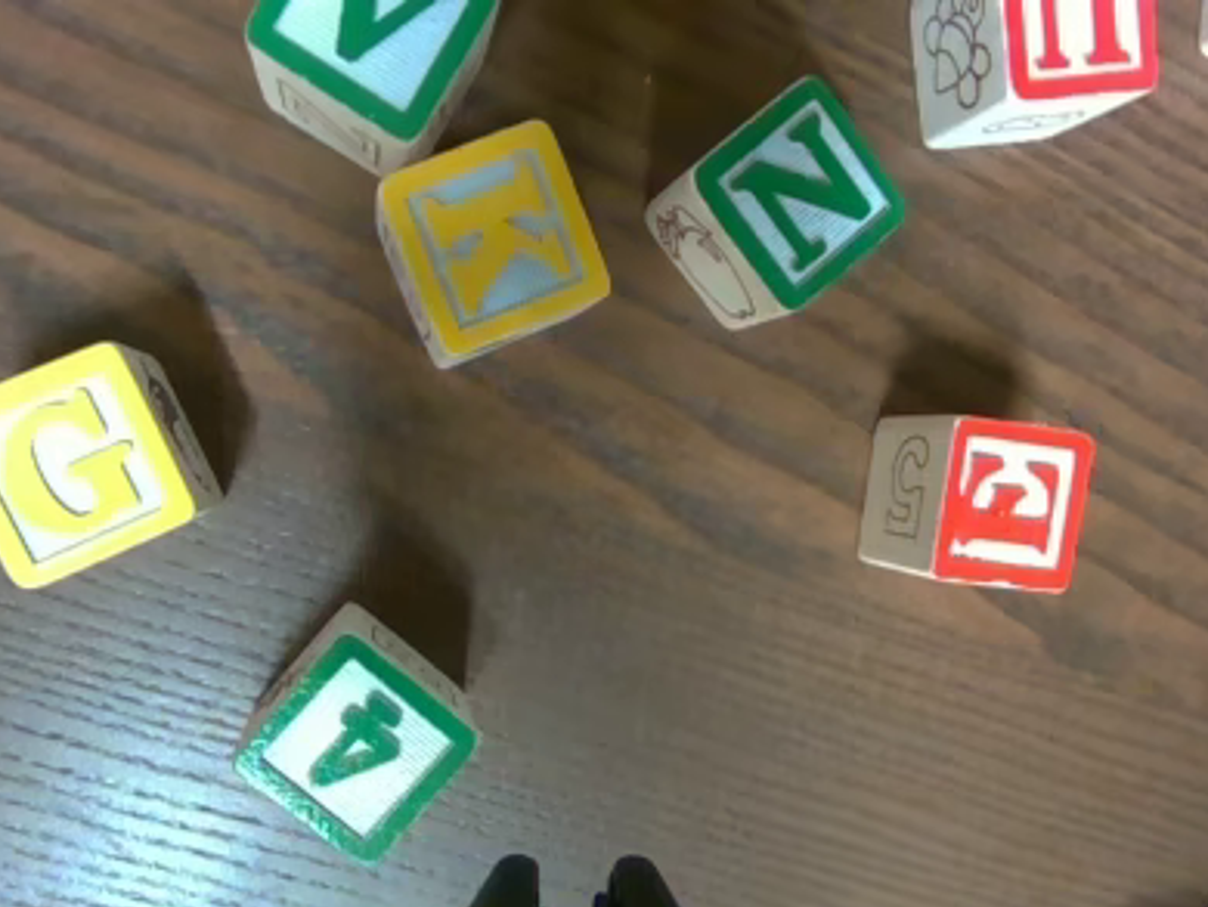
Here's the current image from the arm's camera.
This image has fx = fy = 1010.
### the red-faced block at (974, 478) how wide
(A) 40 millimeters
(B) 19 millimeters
A

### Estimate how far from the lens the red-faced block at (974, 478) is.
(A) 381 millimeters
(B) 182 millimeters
B

